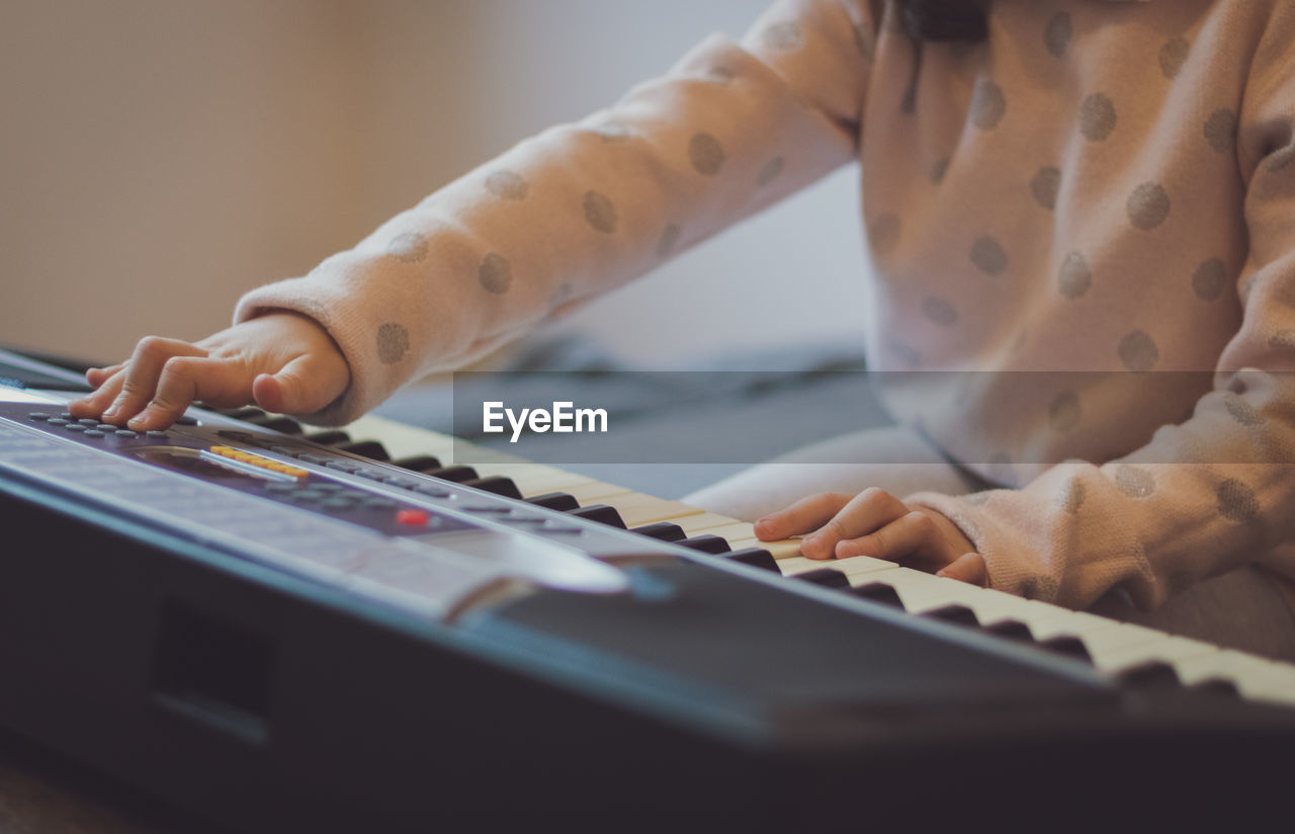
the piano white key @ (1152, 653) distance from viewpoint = 749 mm.
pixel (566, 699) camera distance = 604 mm.
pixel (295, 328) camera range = 1066 mm.
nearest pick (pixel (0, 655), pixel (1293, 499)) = Pixel (0, 655).
